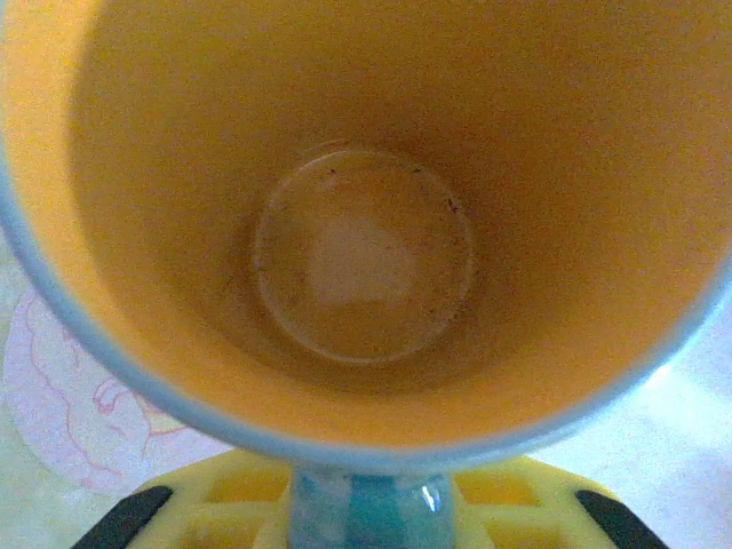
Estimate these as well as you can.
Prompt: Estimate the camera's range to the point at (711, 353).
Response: Roughly 25.9 cm.

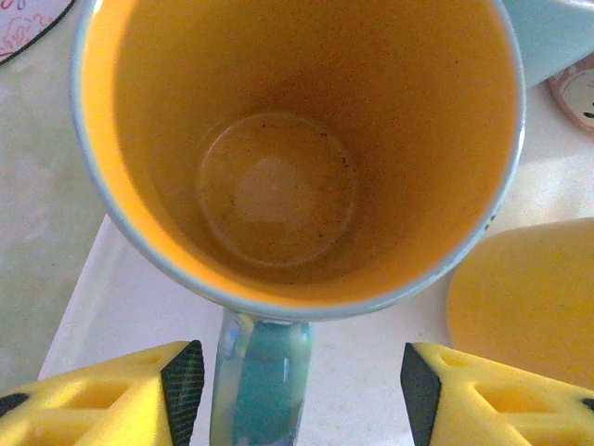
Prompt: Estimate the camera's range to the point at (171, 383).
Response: Roughly 7.4 cm.

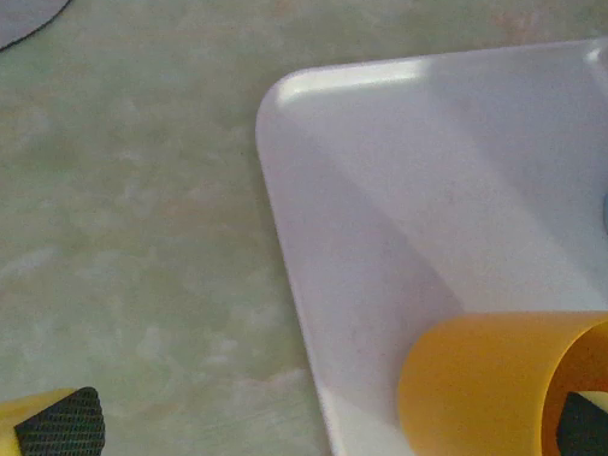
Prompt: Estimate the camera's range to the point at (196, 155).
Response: Roughly 22.5 cm.

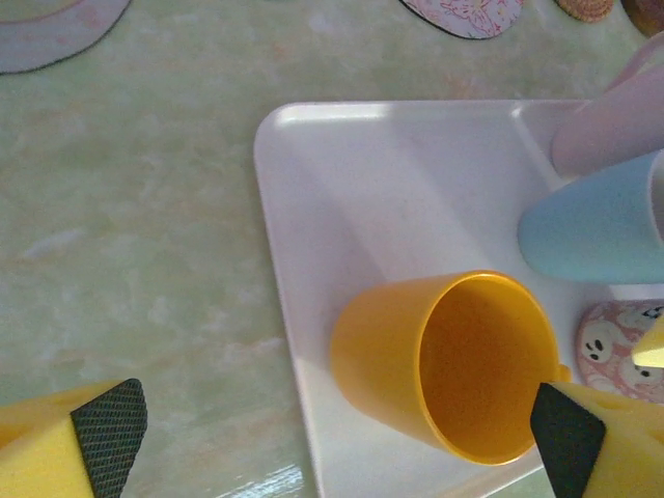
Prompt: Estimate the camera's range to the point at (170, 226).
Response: Roughly 22.7 cm.

